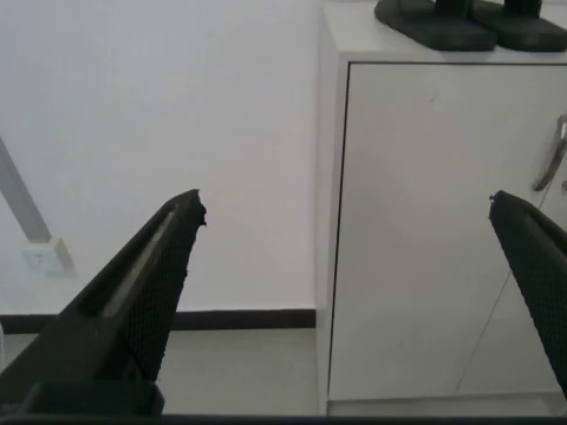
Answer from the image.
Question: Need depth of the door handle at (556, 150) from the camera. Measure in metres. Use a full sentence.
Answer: In this image, the depth of the door handle at (556, 150) is roughly 0.335 metres.

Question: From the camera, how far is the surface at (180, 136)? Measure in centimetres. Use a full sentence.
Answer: From where the picture was taken, the surface at (180, 136) is about 61.1 centimetres away.

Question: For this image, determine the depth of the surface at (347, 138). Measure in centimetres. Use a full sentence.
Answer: Looking through the camera, the surface at (347, 138) is about 33.6 centimetres away.

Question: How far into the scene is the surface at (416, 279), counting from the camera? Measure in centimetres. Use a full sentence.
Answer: Along the camera's viewing axis, the surface at (416, 279) is 44.0 centimetres out.

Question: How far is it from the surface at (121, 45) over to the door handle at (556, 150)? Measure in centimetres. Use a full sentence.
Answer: The Euclidean distance from the surface at (121, 45) to the door handle at (556, 150) measures 54.4 centimetres.

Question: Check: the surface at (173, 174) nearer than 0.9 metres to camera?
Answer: yes

